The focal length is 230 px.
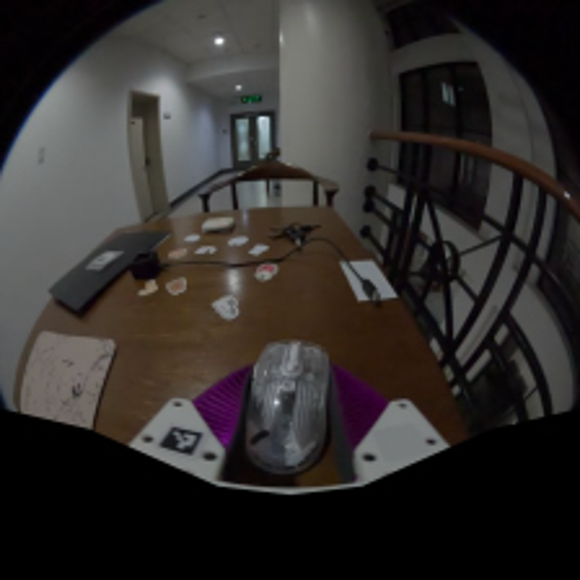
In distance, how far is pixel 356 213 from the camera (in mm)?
1452

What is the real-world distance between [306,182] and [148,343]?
156.6 centimetres

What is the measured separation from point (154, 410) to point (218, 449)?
141 millimetres

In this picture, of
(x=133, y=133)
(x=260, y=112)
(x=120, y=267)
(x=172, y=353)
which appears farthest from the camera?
(x=260, y=112)

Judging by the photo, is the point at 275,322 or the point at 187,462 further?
the point at 275,322

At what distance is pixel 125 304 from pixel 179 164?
4.447m

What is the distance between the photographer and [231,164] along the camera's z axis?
609.4cm

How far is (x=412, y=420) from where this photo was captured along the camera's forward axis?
87mm

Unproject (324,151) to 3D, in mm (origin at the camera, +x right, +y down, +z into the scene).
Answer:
(219, -873, 1236)

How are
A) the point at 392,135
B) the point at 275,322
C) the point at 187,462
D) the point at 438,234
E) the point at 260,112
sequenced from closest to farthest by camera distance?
the point at 187,462 → the point at 275,322 → the point at 438,234 → the point at 392,135 → the point at 260,112

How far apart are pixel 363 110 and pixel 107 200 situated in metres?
2.560

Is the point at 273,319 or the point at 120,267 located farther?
the point at 120,267

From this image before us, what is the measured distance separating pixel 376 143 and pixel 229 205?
108.71 inches

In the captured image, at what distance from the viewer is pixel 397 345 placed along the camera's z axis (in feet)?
0.752

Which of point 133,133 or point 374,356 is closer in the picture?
point 374,356

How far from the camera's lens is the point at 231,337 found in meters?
0.243

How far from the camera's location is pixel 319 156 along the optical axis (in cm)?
127.2

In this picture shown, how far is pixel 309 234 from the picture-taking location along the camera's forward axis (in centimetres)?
46.9

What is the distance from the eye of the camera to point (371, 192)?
135.0 cm

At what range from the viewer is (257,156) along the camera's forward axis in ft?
19.802

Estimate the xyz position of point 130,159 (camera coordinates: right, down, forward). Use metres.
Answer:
(-2.219, -1.806, 2.118)

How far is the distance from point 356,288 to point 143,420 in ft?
1.015

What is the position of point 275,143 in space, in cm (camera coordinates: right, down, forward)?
(-44.2, -438.4, 580.9)
